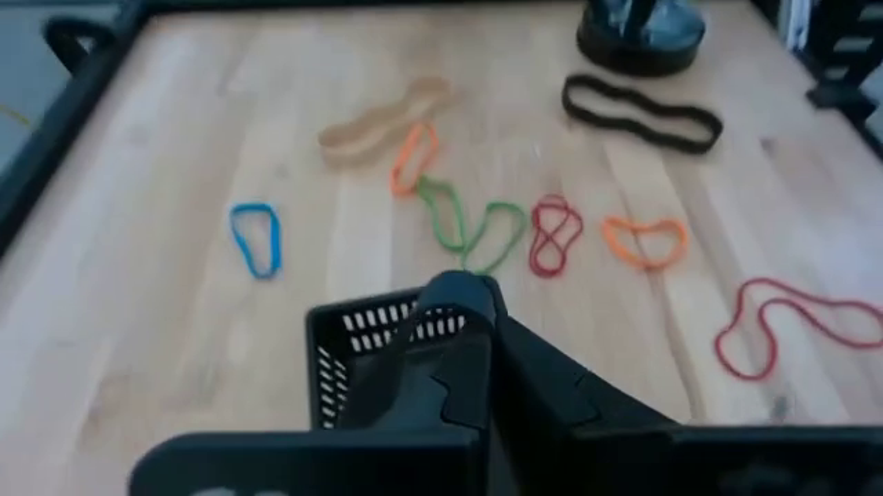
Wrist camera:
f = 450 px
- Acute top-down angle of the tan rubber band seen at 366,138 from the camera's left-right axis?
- 43°
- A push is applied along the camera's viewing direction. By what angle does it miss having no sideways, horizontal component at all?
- 34°
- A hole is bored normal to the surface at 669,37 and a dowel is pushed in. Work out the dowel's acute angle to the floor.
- 88°
